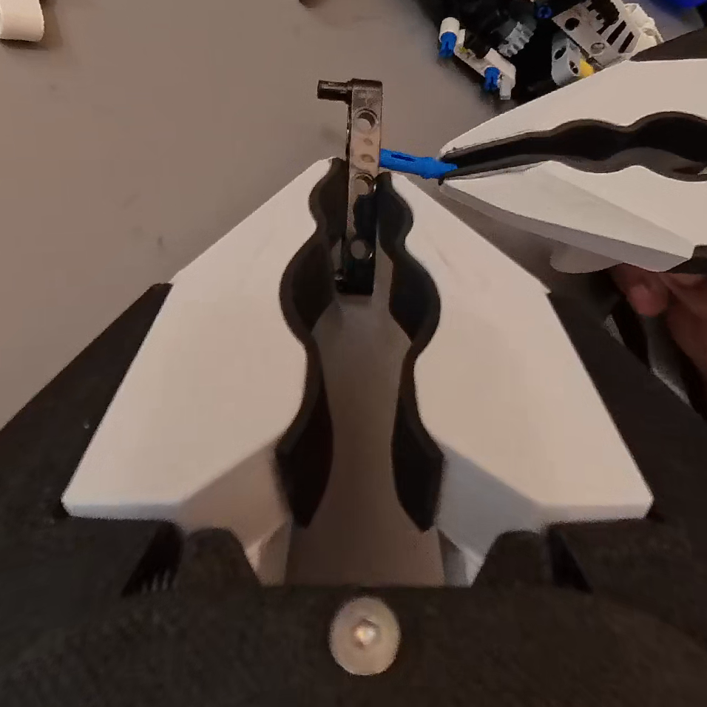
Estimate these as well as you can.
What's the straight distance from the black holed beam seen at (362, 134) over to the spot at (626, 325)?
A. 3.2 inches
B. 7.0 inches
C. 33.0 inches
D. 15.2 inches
B. 7.0 inches
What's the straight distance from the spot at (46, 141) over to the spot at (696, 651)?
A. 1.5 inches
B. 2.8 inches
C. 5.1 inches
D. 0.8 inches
C. 5.1 inches
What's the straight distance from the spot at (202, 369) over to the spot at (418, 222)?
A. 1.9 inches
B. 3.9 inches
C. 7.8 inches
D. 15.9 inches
A. 1.9 inches
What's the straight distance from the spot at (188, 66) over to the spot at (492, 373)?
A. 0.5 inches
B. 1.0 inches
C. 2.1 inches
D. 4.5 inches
D. 4.5 inches
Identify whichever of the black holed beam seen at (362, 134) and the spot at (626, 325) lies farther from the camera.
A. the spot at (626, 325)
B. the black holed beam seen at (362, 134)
A. the spot at (626, 325)
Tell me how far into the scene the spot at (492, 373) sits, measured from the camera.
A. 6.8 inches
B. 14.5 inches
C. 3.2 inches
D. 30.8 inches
C. 3.2 inches
